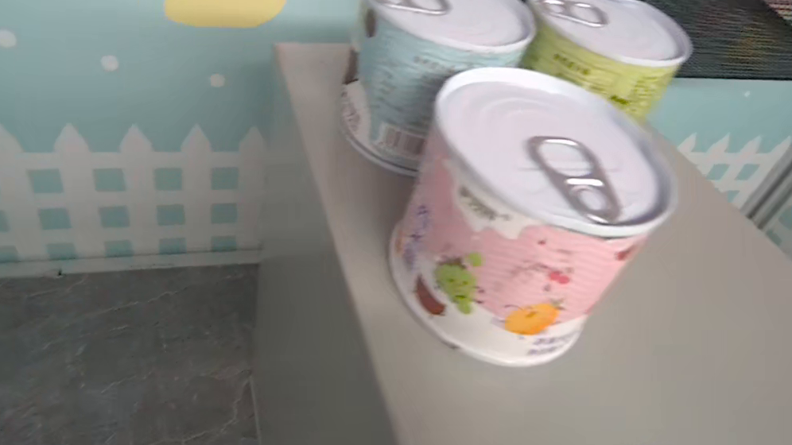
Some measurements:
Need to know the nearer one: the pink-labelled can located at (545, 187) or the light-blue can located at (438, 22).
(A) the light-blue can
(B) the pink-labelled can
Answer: B
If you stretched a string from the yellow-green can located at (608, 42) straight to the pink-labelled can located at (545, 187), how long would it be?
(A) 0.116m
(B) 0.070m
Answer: A
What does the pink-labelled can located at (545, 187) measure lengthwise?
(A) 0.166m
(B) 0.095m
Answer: B
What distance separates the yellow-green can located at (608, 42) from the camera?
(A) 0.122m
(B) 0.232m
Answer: B
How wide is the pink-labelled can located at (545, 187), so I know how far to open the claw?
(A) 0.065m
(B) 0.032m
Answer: A
